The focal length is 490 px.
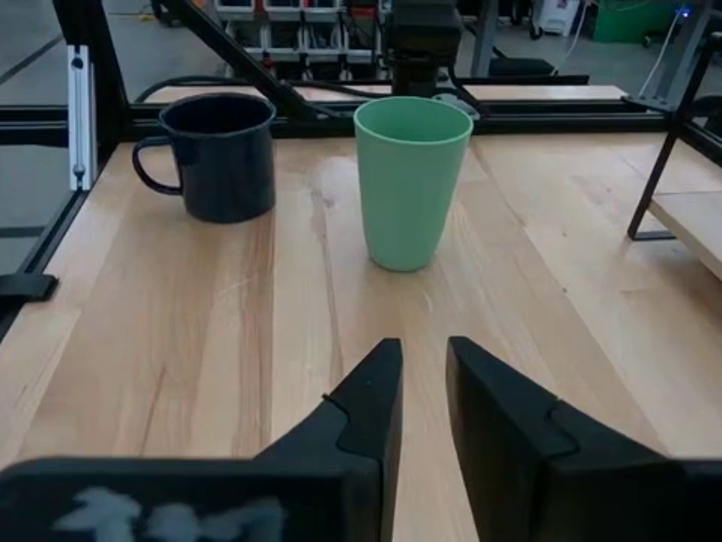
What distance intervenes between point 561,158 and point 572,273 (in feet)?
0.74

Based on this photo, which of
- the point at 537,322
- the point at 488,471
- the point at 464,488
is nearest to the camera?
the point at 488,471

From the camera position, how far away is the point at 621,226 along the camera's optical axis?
0.47 meters

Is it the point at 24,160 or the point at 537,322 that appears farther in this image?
the point at 24,160

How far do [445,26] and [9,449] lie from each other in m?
0.53

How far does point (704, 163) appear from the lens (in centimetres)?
58.3

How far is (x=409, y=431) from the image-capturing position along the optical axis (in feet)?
0.95

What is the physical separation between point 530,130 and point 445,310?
0.37 m

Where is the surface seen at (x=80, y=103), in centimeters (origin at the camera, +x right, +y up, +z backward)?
(-28.8, 17.2, -50.3)

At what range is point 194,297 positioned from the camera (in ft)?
1.23

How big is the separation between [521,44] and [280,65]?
2.61 meters

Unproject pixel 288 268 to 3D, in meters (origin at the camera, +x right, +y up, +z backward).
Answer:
(-0.060, 0.002, -0.406)

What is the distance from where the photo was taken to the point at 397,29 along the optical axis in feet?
1.74

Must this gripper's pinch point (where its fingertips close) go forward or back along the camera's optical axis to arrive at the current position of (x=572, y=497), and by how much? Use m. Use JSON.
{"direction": "back", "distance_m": 0.059}

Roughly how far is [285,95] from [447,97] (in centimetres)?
21.2

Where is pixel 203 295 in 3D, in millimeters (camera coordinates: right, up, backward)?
(-121, -19, -377)

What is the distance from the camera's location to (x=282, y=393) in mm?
309

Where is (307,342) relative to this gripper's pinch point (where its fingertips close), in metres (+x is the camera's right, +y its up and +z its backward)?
(-0.051, -0.031, -0.234)

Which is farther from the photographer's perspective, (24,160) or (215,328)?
(24,160)

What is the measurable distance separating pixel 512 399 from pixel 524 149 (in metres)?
0.58

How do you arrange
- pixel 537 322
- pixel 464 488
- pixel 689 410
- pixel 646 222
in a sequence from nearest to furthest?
pixel 464 488
pixel 689 410
pixel 537 322
pixel 646 222

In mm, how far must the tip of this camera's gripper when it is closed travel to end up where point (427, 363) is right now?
229

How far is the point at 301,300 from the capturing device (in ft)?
1.23

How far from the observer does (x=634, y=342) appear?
35.0 centimetres

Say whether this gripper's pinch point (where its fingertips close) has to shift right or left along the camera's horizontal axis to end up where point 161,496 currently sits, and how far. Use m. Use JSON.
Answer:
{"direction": "left", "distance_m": 0.028}

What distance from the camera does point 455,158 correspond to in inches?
13.20

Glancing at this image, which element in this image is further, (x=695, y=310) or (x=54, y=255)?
(x=54, y=255)
